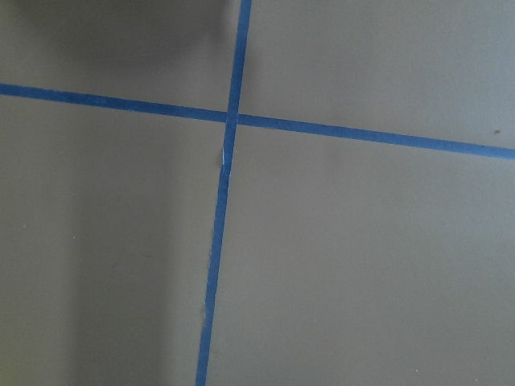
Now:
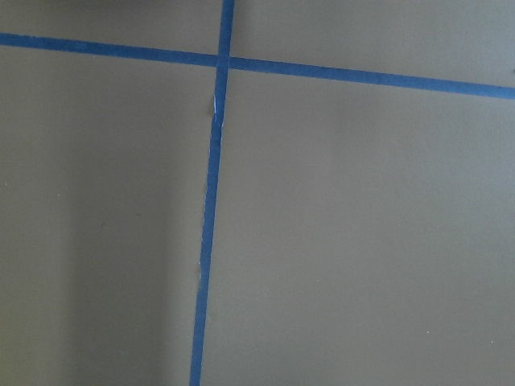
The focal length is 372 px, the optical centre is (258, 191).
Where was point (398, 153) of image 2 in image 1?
[390, 203]
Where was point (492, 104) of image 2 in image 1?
[475, 160]
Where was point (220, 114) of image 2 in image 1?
[228, 165]
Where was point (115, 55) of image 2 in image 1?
[132, 109]
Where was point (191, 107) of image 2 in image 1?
[201, 158]
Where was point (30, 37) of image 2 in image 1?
[54, 91]
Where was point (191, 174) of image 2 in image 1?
[200, 220]
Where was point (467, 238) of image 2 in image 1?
[452, 282]
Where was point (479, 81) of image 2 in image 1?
[464, 140]
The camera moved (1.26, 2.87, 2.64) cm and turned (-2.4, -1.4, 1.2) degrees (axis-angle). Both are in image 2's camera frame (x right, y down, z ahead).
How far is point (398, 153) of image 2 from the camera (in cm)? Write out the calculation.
Same point in image 1: (390, 203)
Lens distortion: small
Corrected for the turn = (390, 203) rotated by (2.4, 1.4, -1.2) degrees = (400, 185)
Shift in y = 185 - 153 = 32 px
Pixels from centre = 185 - 191 = -6 px
Depth = (focal length * move down - pixels from centre * move ahead) / shift = (372 * 2.87 - (-6) * 2.64) / 32 = (1067.64 - (-15.84)) / 32 = 1083.48 / 32 = 33.9 cm
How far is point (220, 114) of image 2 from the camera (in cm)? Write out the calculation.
Same point in image 1: (228, 165)
Lens distortion: small
Corrected for the turn = (228, 165) rotated by (2.4, 1.4, -1.2) degrees = (236, 150)
Shift in y = 150 - 114 = 36 px
Pixels from centre = 150 - 191 = -41 px
Depth = (focal length * move down - pixels from centre * move ahead) / shift = (372 * 2.87 - (-41) * 2.64) / 36 = (1067.64 - (-108.24)) / 36 = 1175.88 / 36 = 32.7 cm
